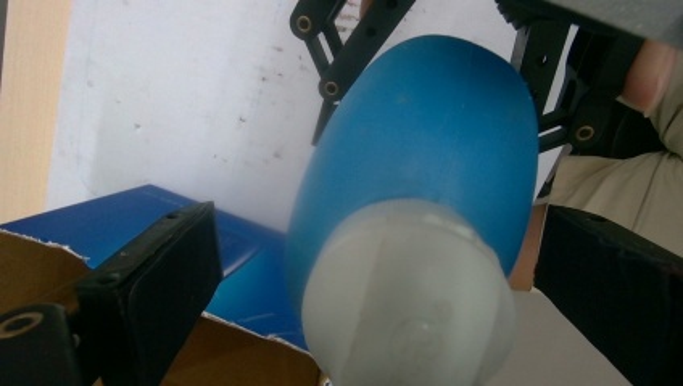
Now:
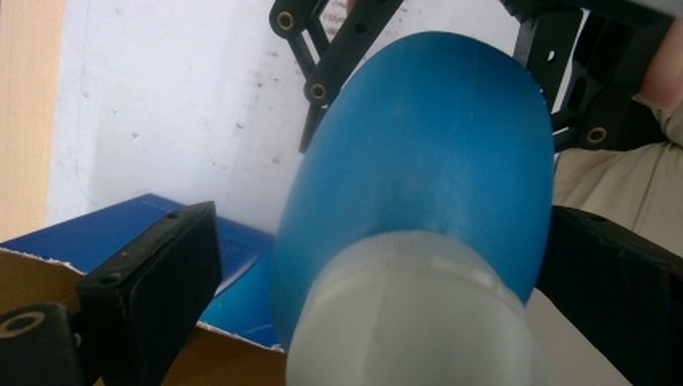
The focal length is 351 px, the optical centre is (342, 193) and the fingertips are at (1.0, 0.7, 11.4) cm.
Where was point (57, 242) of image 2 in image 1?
[55, 226]
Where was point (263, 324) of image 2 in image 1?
[262, 312]
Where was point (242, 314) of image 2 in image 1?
[244, 300]
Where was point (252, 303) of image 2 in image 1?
[253, 290]
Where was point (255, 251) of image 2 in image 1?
[254, 244]
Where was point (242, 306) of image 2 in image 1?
[244, 293]
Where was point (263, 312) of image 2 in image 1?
[263, 302]
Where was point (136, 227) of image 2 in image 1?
[135, 215]
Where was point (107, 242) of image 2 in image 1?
[105, 227]
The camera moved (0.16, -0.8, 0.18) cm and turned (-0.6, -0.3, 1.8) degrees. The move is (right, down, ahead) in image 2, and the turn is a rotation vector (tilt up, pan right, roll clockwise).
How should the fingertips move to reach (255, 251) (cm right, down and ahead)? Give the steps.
Same point in image 1: (254, 244)
Lens distortion: small
Without the rotation = (254, 244) rotated by (0.6, 0.3, -1.8) degrees = (258, 243)
Shift in y = 243 - 251 = -8 px, too small to triangulate
Estimated depth: about 34.3 cm
Right of the camera = (x - centre x) * depth / focal length = (255 - 342) * 34.3 / 351 = -8.5 cm
Down from the camera = (y - centre y) * depth / focal length = (251 - 193) * 34.3 / 351 = 5.7 cm
Offset = (right, down, depth) - fingertips = (-8.5, 5.7, 34.3) - (1.0, 0.7, 11.4) = (-9.5, 5.0, 22.9) cm
Between the fingers? no
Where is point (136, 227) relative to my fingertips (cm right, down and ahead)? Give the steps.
Same point in image 1: (135, 215)
Lens distortion: small
Without the rotation = (135, 215) rotated by (0.6, 0.3, -1.8) degrees = (138, 218)
Shift in y = 218 - 227 = -9 px, too small to triangulate
Estimated depth: about 30.4 cm
Right of the camera: about -18.0 cm
Down from the camera: about 3.0 cm
Offset = (right, down, depth) - fingertips = (-18.0, 3.0, 30.4) - (1.0, 0.7, 11.4) = (-19.0, 2.3, 19.0) cm
Between the fingers? no
